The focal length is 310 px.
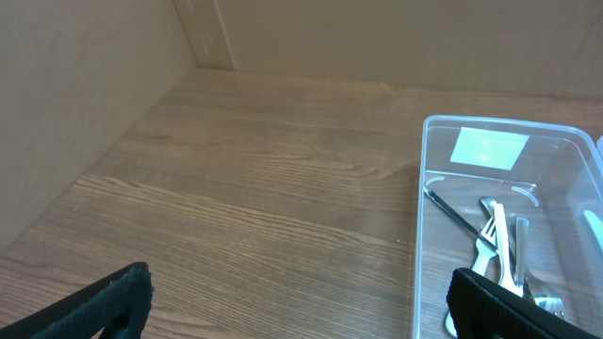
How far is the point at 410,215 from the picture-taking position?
42.2 cm

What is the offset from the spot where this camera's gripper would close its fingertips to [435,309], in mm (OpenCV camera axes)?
(148, 120, 241)

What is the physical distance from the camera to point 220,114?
632 millimetres

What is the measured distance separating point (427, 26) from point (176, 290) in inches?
22.89

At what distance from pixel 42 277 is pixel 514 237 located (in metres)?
0.628

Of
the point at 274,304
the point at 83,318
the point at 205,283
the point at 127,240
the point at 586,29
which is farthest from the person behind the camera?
the point at 586,29

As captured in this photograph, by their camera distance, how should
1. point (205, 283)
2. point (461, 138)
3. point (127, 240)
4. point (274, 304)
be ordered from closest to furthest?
point (274, 304), point (205, 283), point (461, 138), point (127, 240)

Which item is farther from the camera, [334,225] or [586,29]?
[586,29]

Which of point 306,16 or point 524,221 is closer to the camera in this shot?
point 524,221

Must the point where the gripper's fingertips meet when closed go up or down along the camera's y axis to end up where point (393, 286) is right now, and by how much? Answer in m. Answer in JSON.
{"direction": "down", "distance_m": 0.103}

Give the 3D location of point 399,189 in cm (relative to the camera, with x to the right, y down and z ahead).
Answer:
(14.4, 2.8, 45.3)

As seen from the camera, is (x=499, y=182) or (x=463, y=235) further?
(x=499, y=182)

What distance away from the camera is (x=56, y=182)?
1.669ft

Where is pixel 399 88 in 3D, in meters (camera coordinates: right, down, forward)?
(0.201, -0.170, 0.629)

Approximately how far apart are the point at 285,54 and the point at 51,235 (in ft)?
1.778

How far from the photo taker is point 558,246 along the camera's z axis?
36.9 centimetres

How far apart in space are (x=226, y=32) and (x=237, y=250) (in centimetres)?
50.7

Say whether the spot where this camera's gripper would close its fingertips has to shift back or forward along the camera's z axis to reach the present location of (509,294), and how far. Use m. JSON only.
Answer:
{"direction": "back", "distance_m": 0.021}

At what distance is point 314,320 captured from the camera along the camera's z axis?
0.342m

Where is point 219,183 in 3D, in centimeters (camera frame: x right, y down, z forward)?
(-13.6, 2.0, 50.0)

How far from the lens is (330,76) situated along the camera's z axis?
0.681 metres

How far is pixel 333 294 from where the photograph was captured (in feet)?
1.179

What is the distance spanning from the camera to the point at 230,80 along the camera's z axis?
72.2cm

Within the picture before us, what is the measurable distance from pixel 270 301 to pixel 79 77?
1.610 feet

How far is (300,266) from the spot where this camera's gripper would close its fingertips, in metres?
0.305

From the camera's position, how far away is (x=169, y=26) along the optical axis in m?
0.682

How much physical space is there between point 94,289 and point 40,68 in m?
0.555
